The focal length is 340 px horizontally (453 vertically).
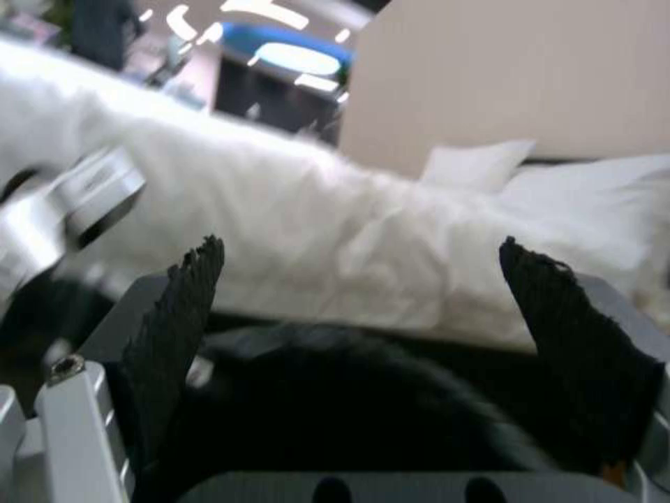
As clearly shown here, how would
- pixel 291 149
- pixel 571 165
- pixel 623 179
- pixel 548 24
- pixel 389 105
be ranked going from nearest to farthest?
pixel 291 149
pixel 623 179
pixel 571 165
pixel 548 24
pixel 389 105

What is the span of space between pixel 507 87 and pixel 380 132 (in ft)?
4.732

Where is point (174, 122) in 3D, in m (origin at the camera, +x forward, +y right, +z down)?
(0.494, -0.237, -0.142)

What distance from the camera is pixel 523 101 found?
1762 millimetres

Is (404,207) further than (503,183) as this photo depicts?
No

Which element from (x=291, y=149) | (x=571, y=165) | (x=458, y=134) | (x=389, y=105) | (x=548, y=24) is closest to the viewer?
(x=291, y=149)

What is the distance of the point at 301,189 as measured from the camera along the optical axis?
580mm

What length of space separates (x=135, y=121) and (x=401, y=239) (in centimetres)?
45.0

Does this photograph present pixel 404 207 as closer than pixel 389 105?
Yes

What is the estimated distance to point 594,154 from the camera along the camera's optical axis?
140.1 centimetres

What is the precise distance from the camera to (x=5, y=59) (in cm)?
44.4

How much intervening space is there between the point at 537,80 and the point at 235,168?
1725 millimetres

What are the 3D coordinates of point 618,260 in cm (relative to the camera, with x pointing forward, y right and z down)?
(73.8, 61.3, 1.4)

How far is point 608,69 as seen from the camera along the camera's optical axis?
1390mm

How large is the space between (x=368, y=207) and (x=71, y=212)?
1.602 feet

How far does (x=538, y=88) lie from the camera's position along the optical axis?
5.524 ft

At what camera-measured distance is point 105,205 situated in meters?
0.200

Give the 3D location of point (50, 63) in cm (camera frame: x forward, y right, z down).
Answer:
(46.1, -39.0, -19.3)

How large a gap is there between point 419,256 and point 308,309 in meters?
0.221

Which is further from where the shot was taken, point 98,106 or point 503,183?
point 503,183

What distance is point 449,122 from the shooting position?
7.548 ft

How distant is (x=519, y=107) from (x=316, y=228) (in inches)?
64.75

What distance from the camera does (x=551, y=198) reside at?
4.053ft
